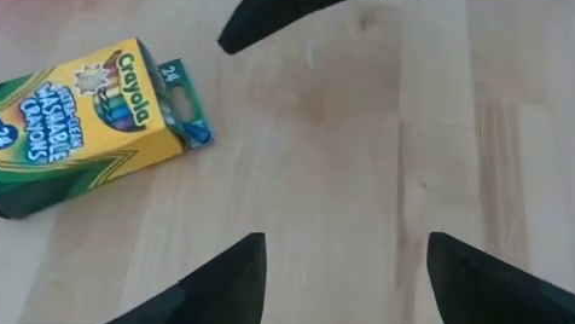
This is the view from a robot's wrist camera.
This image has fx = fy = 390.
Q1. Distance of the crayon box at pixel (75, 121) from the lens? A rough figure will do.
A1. 9 inches

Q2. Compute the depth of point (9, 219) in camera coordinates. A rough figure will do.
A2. 9 inches

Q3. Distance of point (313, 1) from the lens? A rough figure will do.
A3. 7 inches

